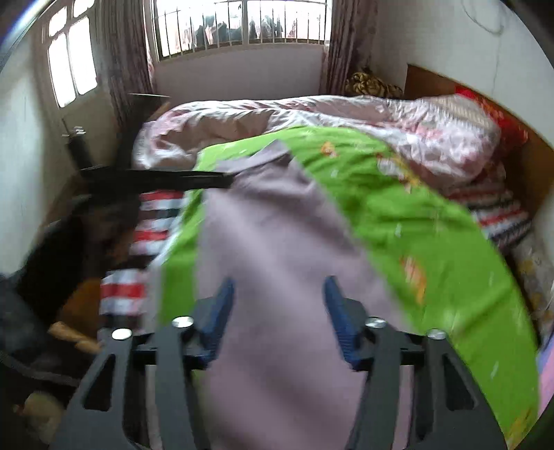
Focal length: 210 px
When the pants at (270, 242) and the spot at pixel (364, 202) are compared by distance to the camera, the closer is the pants at (270, 242).
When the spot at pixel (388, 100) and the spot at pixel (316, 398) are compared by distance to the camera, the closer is the spot at pixel (316, 398).
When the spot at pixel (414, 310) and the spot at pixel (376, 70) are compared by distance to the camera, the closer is the spot at pixel (414, 310).
